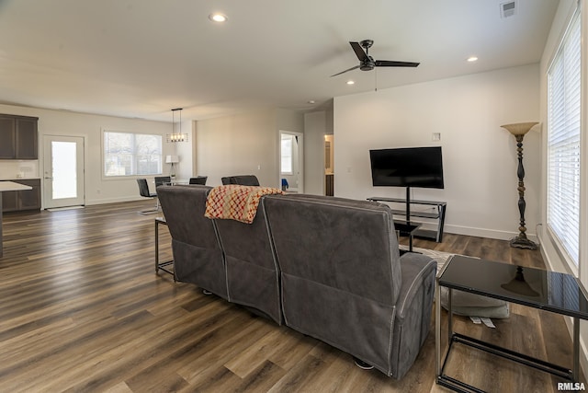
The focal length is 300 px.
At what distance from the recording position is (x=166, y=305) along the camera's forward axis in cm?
260

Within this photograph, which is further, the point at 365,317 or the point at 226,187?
the point at 226,187

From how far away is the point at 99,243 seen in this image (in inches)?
180

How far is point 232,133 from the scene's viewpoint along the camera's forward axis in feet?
28.8

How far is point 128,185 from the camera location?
962 cm

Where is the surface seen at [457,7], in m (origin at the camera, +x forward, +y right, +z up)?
(2.85, 1.53, 1.77)

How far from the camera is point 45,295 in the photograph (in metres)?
2.77

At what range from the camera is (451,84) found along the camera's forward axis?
5.05 metres

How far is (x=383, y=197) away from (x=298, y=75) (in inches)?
109

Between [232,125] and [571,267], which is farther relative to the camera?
[232,125]

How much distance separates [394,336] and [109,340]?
6.14 feet

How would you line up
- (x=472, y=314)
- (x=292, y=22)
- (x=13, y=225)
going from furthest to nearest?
(x=13, y=225), (x=292, y=22), (x=472, y=314)

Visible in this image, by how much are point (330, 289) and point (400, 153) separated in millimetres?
3833

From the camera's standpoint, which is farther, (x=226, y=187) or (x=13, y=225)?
(x=13, y=225)

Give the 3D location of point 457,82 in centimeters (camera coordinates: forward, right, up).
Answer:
(500, 269, 188)

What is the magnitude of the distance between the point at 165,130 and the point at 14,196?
457 cm

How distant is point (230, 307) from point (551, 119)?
3.92m

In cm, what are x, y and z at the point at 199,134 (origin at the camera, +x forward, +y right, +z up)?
(977, -303, 198)

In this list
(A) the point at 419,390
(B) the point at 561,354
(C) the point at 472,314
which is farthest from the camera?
(C) the point at 472,314

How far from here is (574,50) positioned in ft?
7.53

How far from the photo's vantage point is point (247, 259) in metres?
2.23

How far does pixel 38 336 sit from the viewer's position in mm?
2127

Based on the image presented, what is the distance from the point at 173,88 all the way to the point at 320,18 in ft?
12.3
